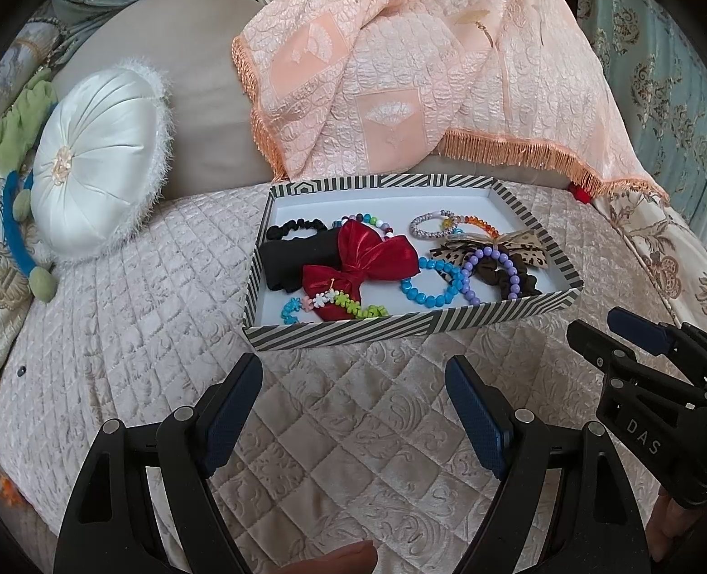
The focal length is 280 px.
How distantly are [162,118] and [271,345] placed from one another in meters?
0.41

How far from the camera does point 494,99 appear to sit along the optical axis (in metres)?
0.33

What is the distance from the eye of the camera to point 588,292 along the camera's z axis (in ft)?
0.83

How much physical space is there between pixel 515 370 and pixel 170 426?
0.24 meters

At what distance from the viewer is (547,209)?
37.2 cm

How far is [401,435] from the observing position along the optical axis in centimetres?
17.2

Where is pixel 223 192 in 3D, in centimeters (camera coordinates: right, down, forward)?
(-24.5, -18.0, 46.5)

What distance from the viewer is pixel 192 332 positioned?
0.775ft

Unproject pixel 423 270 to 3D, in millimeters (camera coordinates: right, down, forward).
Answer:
(72, -17, 279)

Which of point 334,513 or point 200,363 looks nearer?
point 334,513

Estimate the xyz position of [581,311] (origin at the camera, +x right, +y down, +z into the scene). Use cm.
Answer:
(25.8, 2.7, 23.6)

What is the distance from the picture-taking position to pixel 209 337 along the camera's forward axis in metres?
0.23

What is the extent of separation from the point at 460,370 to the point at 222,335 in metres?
0.21

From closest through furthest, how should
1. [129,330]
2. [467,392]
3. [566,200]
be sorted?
[467,392]
[129,330]
[566,200]

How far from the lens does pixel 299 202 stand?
36.3cm

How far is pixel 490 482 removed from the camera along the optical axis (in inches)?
5.45

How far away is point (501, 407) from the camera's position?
0.246 feet

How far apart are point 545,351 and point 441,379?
0.356 ft

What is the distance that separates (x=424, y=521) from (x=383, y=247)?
0.23 metres

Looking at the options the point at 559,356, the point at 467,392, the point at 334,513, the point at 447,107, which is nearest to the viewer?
the point at 467,392

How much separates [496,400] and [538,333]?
0.638 ft

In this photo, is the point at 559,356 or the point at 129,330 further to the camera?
the point at 129,330

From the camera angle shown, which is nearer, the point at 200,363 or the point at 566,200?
the point at 200,363
